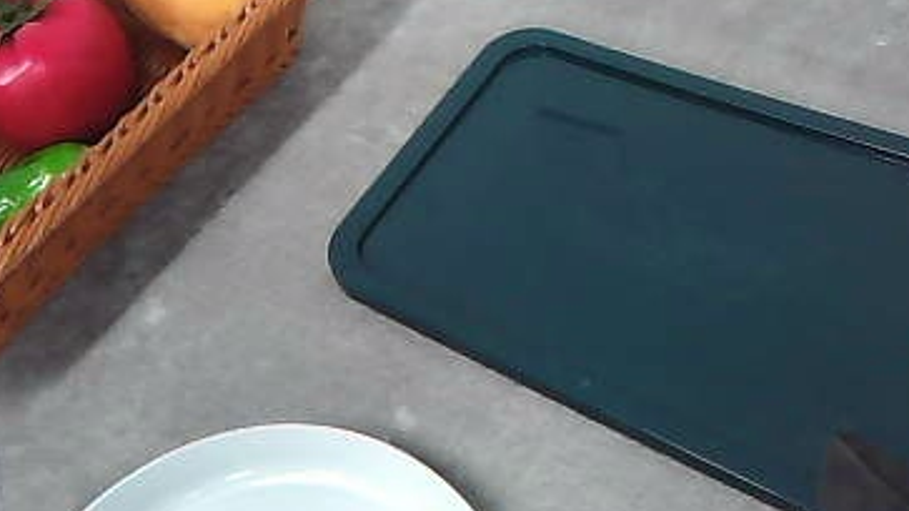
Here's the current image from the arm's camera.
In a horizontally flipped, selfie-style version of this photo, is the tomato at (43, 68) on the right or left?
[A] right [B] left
[A] right
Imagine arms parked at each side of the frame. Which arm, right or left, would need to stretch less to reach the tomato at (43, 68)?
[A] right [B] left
[B] left
